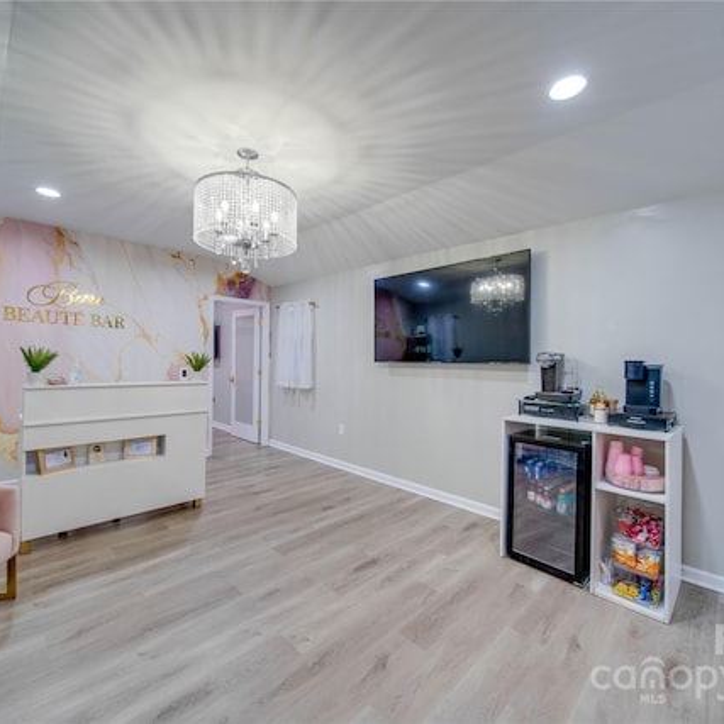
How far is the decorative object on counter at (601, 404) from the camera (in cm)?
246.1
